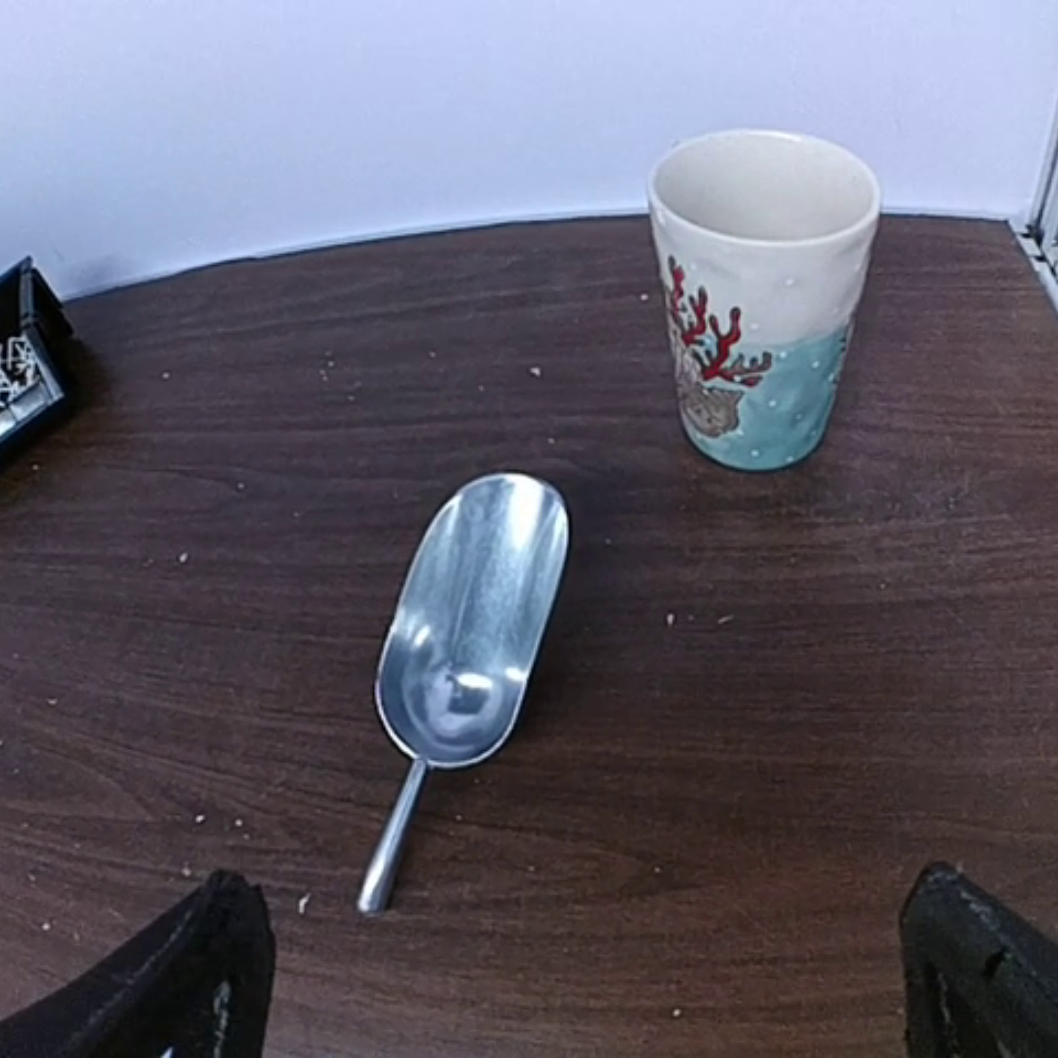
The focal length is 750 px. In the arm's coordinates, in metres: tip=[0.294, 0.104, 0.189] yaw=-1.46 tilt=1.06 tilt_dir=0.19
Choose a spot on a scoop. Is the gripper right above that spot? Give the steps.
Scoop: at (488, 563)
Going straight down, the gripper lands at: (653, 973)
Error right in the picture ~ -0.052 m
Error up in the picture ~ 0.150 m
Picture right, in the arm's axes = (cos(yaw), sin(yaw)) = (cos(-1.46), sin(-1.46)) = (0.111, -0.994)
Picture up, in the arm's axes = (-sin(yaw), cos(yaw)) = (0.994, 0.111)
Move = error right * picture right + error up * picture up = -0.052 * (0.111, -0.994) + 0.150 * (0.994, 0.111) = (0.143, 0.068) m
New position = tip + move = (0.294, 0.104) + (0.143, 0.068) = (0.437, 0.172) m
Length of the move = sqrt(0.143**2 + 0.068**2) = 0.158 m
Lined up (within 0.02 m)? 0.158 >= 0.02, so no
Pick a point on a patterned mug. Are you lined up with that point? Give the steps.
Patterned mug: at (763, 219)
Going straight down, the gripper lands at: (653, 973)
Error right in the picture ~ 0.078 m
Error up in the picture ~ 0.281 m
Picture right, in the arm's axes = (cos(yaw), sin(yaw)) = (cos(-1.46), sin(-1.46)) = (0.111, -0.994)
Picture up, in the arm's axes = (-sin(yaw), cos(yaw)) = (0.994, 0.111)
Move = error right * picture right + error up * picture up = 0.078 * (0.111, -0.994) + 0.281 * (0.994, 0.111) = (0.288, -0.046) m
New position = tip + move = (0.294, 0.104) + (0.288, -0.046) = (0.582, 0.058) m
Length of the move = sqrt(0.288**2 + (-0.046)**2) = 0.292 m
Lined up (within 0.02 m)? 0.292 >= 0.02, so no
